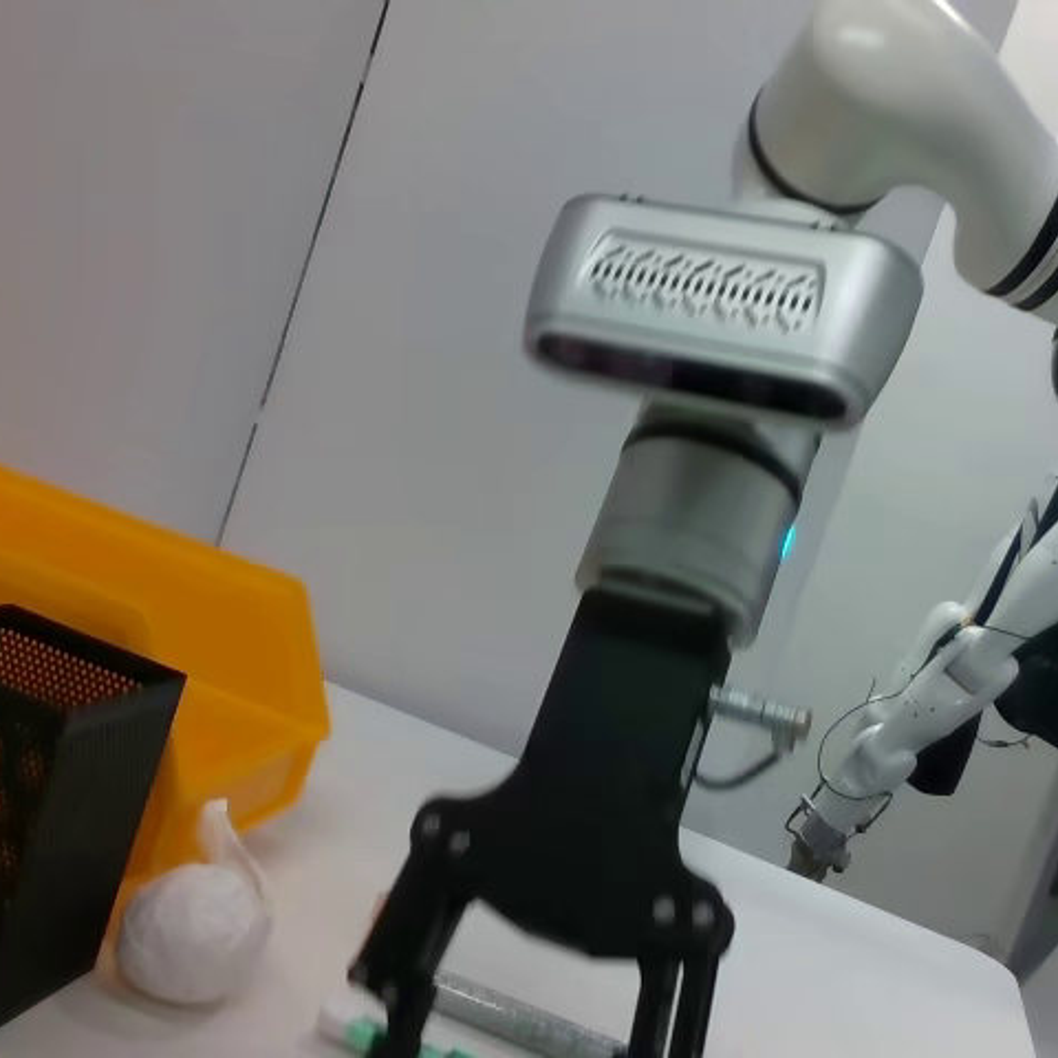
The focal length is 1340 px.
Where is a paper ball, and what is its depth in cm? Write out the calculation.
Location: (190, 929)
Edges: (152, 881), (267, 938)
Apparent size = sqrt((267 - 152)^2 + (938 - 881)^2) = 128 px
True size ≈ 4.5 cm
Depth = focal length * true size / apparent size = 1340 * 4.5 / 128 = 47.1 cm
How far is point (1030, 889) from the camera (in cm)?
212.9
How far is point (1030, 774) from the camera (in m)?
2.283
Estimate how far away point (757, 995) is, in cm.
64.2
